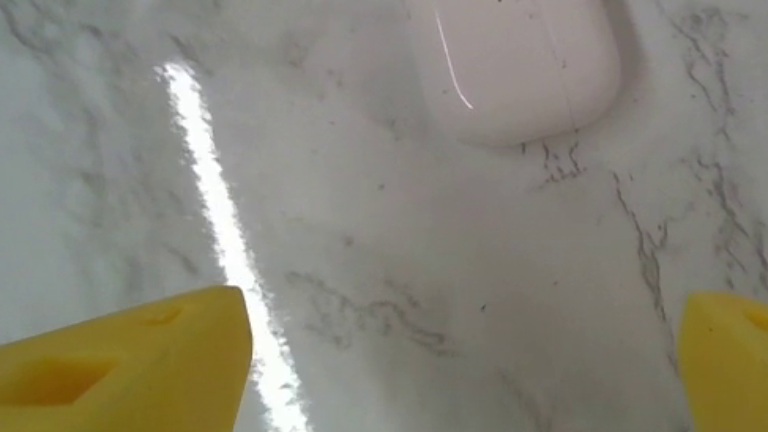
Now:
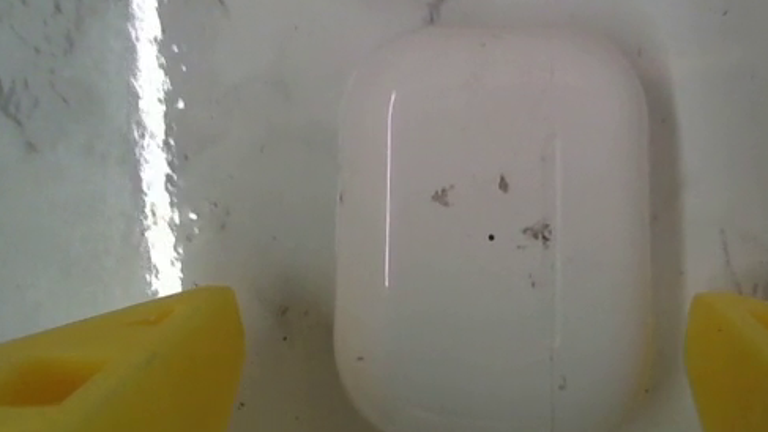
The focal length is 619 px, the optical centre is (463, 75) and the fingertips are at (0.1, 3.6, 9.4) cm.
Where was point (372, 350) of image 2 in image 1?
[450, 87]
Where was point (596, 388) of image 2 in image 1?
[586, 66]
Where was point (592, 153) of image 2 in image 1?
out of view
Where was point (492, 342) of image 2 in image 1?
[517, 54]
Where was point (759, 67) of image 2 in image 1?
out of view
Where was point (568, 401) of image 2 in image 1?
[571, 76]
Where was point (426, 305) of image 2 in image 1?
[473, 47]
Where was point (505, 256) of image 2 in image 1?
[510, 6]
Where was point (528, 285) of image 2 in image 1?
[528, 18]
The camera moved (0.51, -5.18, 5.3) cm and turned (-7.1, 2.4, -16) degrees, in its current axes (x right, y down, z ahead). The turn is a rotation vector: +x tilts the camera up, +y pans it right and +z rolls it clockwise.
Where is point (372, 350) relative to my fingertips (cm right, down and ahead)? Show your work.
Match in image 1: (450, 87)
Lens distortion: small
Without the rotation = (450, 87) rotated by (7.1, -2.4, 16) degrees = (432, 3)
Disparity in y = 3 - 350 = -347 px
Pixels from centre = 3 - 75 = -72 px
Depth = (focal length · move down - pixels from centre · move ahead) / disparity = (619 · (-5.18) - (-72) · 5.3) / (-347) = (-3206.42 - (-381.6)) / (-347) = -2824.82 / (-347) = 8.1 cm
Right of the camera = (x - centre x) · depth / focal length = (372 - 463) · 8.1 / 619 = -1.2 cm
Down from the camera = (y - centre y) · depth / focal length = (350 - 75) · 8.1 / 619 = 3.6 cm
Offset = (right, down, depth) - fingertips = (-1.2, 3.6, 8.1) - (0.1, 3.6, 9.4) = (-1.3, 0.0, -1.3) cm
If I closed now, would that point be between the fingertips? yes
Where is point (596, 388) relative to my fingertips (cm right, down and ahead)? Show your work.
Match in image 1: (586, 66)
Lens distortion: small
Without the rotation = (586, 66) rotated by (7.1, -2.4, 16) degrees = (569, 21)
Disparity in y = 21 - 388 = -367 px
Pixels from centre = 21 - 75 = -54 px
Depth = (focal length · move down - pixels from centre · move ahead) / disparity = (619 · (-5.18) - (-54) · 5.3) / (-367) = (-3206.42 - (-286.2)) / (-367) = -2920.22 / (-367) = 8.0 cm
Right of the camera = (x - centre x) · depth / focal length = (596 - 463) · 8.0 / 619 = 1.7 cm
Down from the camera = (y - centre y) · depth / focal length = (388 - 75) · 8.0 / 619 = 4.0 cm
Offset = (right, down, depth) - fingertips = (1.7, 4.0, 8.0) - (0.1, 3.6, 9.4) = (1.6, 0.4, -1.4) cm
If I closed now, would that point be between the fingertips? yes
